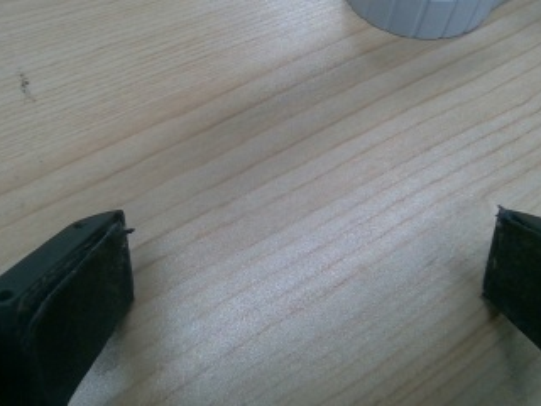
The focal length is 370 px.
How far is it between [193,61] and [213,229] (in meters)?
0.067

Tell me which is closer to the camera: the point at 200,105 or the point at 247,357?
the point at 247,357

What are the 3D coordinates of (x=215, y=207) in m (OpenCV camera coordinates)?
(-0.016, 0.001, 0.106)

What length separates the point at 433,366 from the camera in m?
0.087

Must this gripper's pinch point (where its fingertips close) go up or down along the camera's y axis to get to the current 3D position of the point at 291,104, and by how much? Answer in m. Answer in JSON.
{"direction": "up", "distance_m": 0.040}

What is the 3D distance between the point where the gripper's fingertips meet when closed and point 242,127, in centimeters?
3.7

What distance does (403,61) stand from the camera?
13.3 centimetres

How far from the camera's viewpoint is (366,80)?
0.128 m

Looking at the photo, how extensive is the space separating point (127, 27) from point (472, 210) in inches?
5.45

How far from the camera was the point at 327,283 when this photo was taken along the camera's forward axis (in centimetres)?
9.6

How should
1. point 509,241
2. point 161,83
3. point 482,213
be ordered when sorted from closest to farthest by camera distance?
point 509,241 → point 482,213 → point 161,83

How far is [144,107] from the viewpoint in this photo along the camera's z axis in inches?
4.84

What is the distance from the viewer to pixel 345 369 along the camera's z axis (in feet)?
0.285

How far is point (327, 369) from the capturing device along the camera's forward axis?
87 mm

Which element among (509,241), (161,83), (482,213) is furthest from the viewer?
(161,83)

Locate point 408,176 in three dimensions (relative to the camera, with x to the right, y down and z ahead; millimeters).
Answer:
(42, -8, 111)

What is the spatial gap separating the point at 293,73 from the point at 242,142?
35 millimetres

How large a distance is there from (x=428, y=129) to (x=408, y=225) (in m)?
0.036

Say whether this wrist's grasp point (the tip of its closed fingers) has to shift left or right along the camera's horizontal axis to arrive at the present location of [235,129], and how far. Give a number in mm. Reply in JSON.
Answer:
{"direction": "left", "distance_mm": 20}

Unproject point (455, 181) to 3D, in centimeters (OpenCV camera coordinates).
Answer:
(5.5, -0.6, 11.0)

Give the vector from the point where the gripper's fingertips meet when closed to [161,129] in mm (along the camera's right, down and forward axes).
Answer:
(-45, -30, 6)

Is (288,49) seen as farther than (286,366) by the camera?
Yes

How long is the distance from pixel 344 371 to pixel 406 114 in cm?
8.2

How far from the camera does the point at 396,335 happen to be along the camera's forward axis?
0.090m

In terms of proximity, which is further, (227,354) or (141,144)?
(141,144)

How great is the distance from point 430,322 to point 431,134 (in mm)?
59

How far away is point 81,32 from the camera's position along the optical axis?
0.459 ft
